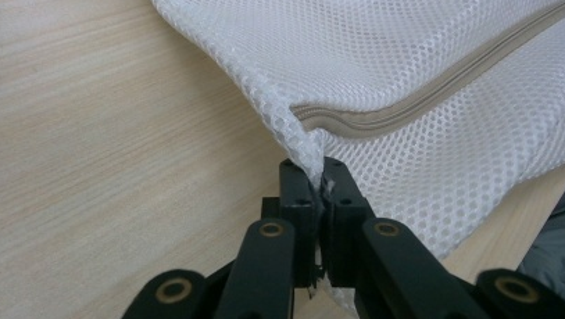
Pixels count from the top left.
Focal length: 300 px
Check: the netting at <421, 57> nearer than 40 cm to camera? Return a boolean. True
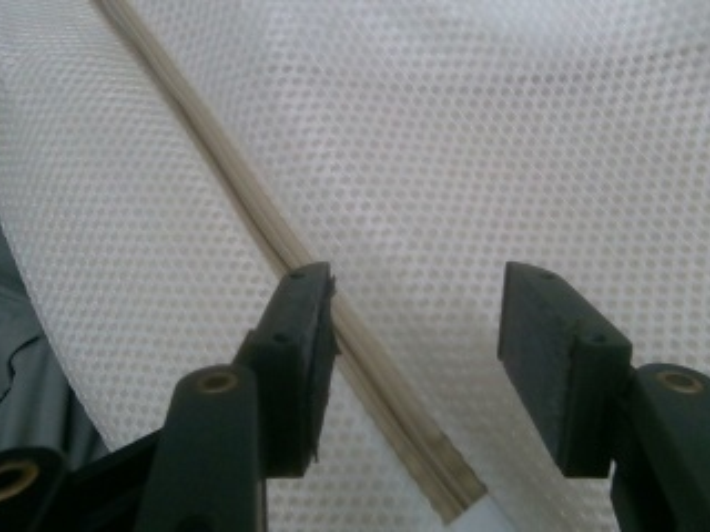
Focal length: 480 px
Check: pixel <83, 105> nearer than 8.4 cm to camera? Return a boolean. False
